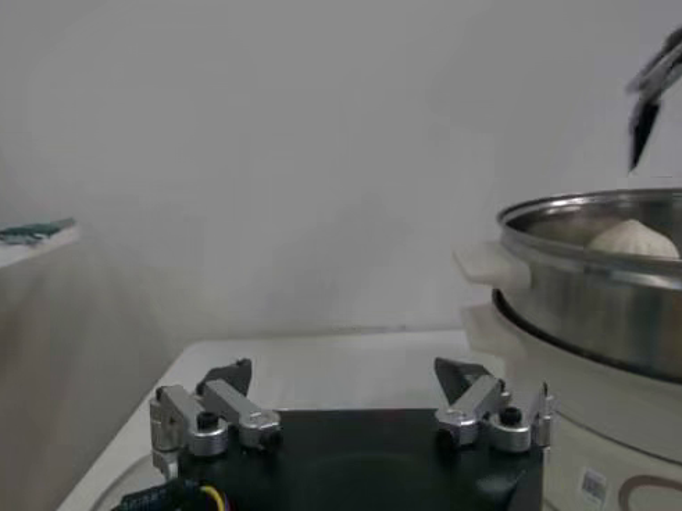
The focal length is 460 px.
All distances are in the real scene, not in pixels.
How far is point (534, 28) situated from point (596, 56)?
0.090 metres

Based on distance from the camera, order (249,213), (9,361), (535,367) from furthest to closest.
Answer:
(9,361) > (249,213) > (535,367)

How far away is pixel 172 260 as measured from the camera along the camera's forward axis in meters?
0.705

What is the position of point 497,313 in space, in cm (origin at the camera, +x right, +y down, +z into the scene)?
(12.7, 4.7, 37.6)

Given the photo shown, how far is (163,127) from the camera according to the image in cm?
65.5

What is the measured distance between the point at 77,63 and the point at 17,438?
666 mm

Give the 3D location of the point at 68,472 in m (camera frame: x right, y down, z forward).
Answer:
(-0.505, 0.402, 0.812)

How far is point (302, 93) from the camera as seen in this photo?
0.636 m

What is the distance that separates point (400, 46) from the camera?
0.616 meters

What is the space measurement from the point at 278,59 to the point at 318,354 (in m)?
0.415

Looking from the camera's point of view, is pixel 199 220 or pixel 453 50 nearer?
pixel 453 50

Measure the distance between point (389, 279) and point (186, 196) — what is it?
1.087ft

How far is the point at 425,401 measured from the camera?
0.520 metres

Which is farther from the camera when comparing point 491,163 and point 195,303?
point 195,303

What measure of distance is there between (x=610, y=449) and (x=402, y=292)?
416 mm

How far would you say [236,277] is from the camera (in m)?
0.707

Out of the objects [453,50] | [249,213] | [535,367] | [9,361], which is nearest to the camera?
[535,367]

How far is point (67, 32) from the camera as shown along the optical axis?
62.8 centimetres

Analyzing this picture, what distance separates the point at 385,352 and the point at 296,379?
137 mm

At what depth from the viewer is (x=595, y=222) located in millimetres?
475

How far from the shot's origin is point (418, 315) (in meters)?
0.709

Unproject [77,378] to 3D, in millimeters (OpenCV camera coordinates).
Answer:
(-457, 213, 763)
